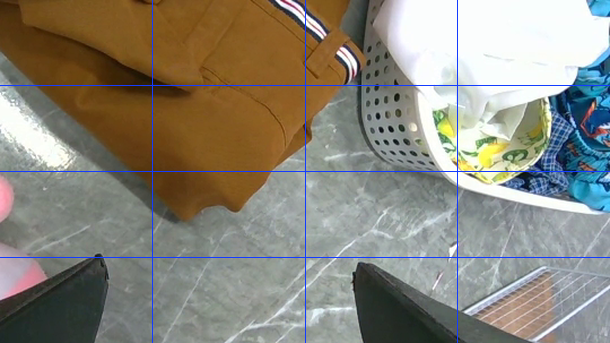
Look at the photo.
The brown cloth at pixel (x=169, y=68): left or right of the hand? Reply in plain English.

Left, I think.

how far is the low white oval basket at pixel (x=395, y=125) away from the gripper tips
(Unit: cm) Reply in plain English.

24.0 cm from the fingertips.

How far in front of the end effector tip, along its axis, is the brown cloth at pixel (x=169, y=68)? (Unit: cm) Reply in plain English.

The brown cloth at pixel (x=169, y=68) is 10.5 cm ahead.

